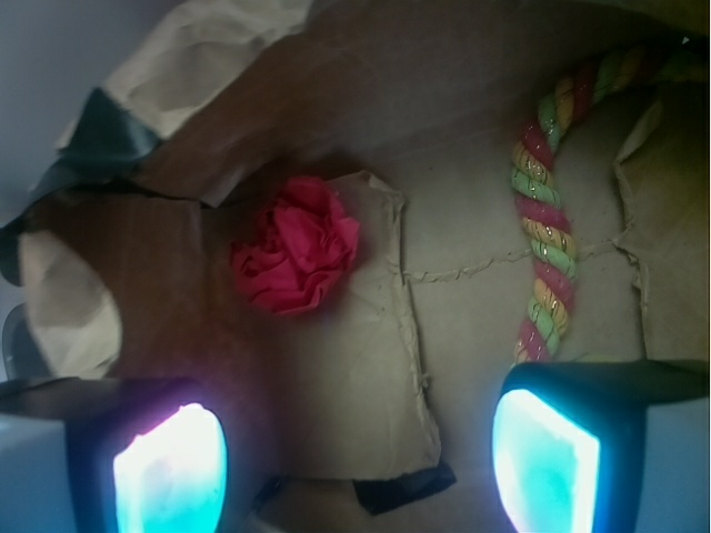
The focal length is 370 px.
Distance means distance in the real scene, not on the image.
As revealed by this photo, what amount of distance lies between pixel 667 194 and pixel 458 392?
0.128 m

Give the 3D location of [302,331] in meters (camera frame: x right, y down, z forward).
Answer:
(-0.019, 0.032, 0.192)

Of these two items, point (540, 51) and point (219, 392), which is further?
point (219, 392)

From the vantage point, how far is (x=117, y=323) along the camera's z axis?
3.51 inches

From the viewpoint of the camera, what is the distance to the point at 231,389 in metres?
0.191

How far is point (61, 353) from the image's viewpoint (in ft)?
0.293

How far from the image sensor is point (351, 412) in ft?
0.593

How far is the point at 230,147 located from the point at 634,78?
0.169 meters

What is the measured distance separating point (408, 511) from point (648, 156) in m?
0.193

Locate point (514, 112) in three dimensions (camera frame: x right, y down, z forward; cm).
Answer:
(8.0, -7.2, 16.1)

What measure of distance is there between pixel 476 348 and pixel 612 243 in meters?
0.076

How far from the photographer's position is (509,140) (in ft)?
0.539

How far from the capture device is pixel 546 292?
156 mm

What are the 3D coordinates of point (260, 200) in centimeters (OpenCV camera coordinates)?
(-4.1, -3.7, 19.0)

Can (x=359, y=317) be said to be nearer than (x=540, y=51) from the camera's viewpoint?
No

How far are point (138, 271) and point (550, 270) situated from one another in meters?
0.168

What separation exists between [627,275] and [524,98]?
0.091m

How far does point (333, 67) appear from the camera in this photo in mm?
133

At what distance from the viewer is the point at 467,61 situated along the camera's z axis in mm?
145

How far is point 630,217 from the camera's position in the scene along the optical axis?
15.2cm
